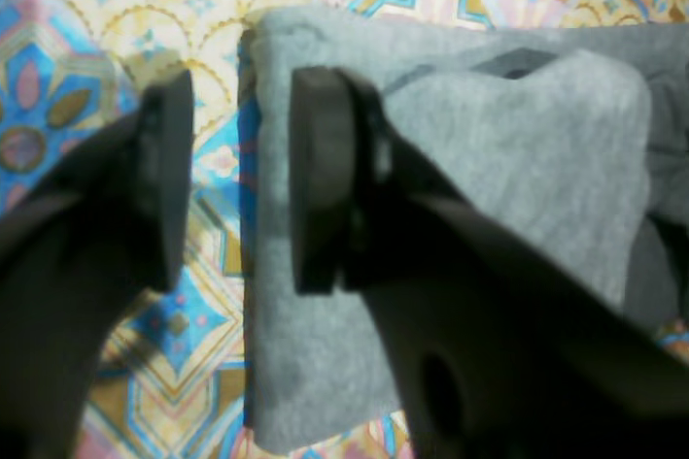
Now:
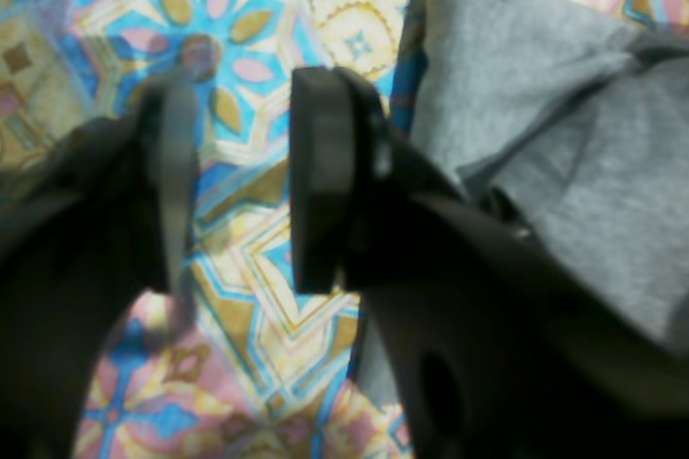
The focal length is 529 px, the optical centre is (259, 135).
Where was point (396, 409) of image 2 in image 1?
[302, 447]
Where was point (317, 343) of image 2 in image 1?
[201, 402]
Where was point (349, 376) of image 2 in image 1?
[245, 425]
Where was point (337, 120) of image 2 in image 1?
on the gripper
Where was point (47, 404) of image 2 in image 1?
on the gripper
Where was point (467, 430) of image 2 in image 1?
on the gripper
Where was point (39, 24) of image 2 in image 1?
out of view
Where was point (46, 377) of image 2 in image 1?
on the gripper
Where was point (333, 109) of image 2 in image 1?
on the gripper
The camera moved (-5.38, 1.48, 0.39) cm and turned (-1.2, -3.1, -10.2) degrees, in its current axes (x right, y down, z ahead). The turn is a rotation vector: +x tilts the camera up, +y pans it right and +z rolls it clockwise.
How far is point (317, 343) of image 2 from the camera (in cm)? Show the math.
Same point in image 1: (201, 402)
Lens distortion: small
With the camera's turn undone = (201, 402) rotated by (1.2, 3.1, 10.2) degrees = (186, 375)
Disparity in x = 186 - 317 = -131 px
Pixels from centre = 186 - 259 = -73 px
Depth = (focal length * move right - pixels from centre * move ahead) / disparity = (529 * (-5.38) - (-73) * 0.39) / (-131) = (-2846.02 - (-28.47)) / (-131) = -2817.55 / (-131) = 21.5 cm
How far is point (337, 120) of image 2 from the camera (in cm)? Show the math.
Same point in image 1: it moves with the camera, so can't triangulate
Depth by eye ~ 9.3 cm
